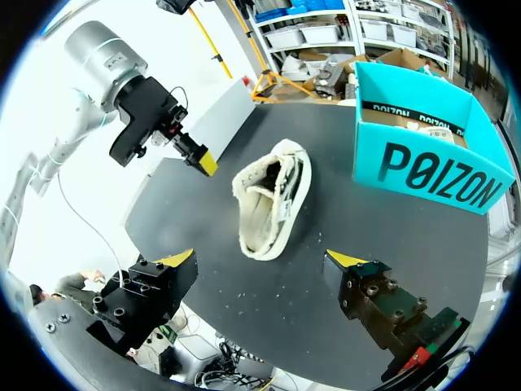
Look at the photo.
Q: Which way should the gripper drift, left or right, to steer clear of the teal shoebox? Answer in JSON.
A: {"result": "left"}
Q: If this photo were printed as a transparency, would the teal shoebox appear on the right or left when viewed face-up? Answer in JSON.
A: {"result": "right"}
